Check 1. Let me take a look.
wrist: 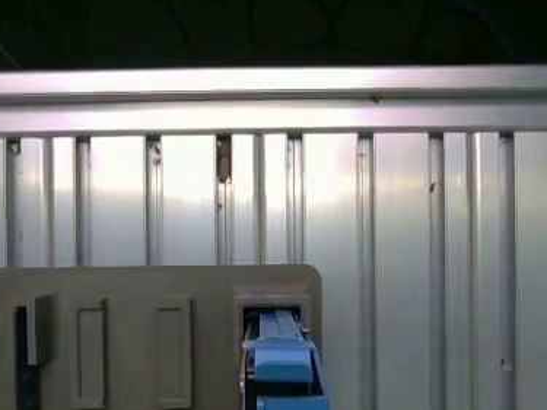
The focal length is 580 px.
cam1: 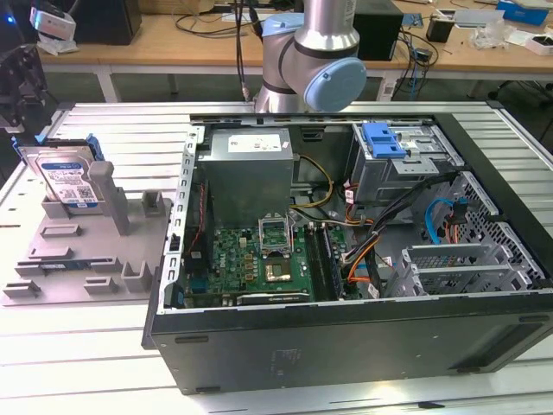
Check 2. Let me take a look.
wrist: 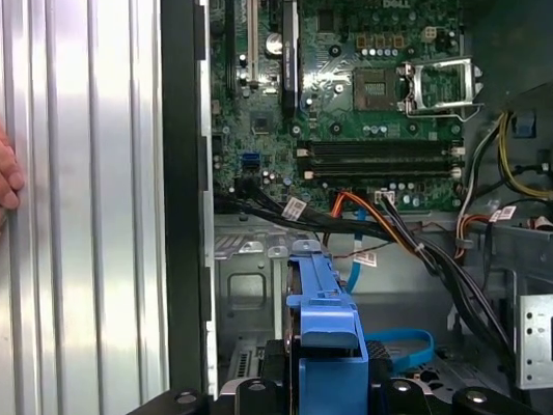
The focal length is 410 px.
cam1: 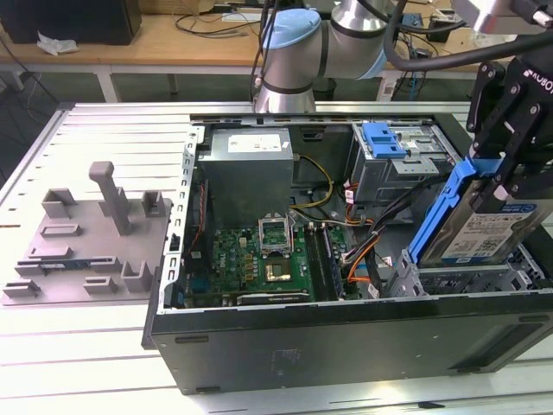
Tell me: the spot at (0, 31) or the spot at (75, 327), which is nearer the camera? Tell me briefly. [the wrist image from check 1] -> The spot at (75, 327), I think.
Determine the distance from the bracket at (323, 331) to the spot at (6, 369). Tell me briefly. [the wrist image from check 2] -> Close to 0.415 m.
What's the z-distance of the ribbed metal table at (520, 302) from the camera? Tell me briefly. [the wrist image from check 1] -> Around 0.326 m.
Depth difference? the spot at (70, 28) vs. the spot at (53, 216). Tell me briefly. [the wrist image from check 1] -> The gap is 0.869 m.
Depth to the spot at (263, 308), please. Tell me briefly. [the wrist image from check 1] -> Somewhere near 0.280 m.
